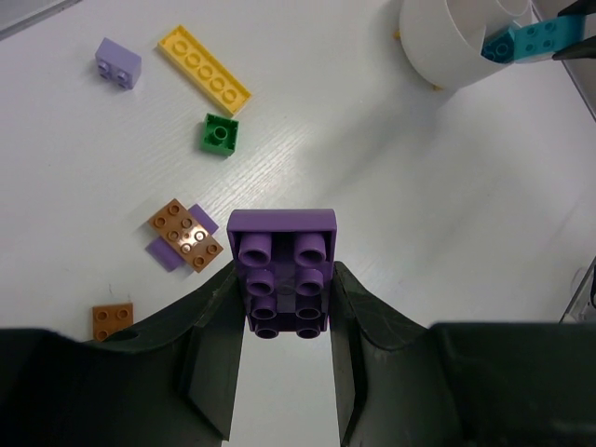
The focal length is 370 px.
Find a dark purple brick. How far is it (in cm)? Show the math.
Location: (281, 265)
Endpoints: (237, 274), (332, 274)
Size in pixels = 332 - 237 = 95 px
Physical size: about 3.1 cm
Distance = focal length * physical size / size in pixels = 370 * 3.1 / 95 = 12.1 cm
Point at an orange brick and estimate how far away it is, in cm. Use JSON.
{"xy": [112, 321], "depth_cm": 30.9}
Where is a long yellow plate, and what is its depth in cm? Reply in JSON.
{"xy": [203, 71], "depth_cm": 36.1}
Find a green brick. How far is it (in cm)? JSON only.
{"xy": [221, 134], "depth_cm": 35.7}
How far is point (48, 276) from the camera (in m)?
0.300
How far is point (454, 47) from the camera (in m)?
0.401
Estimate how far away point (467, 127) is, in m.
0.512
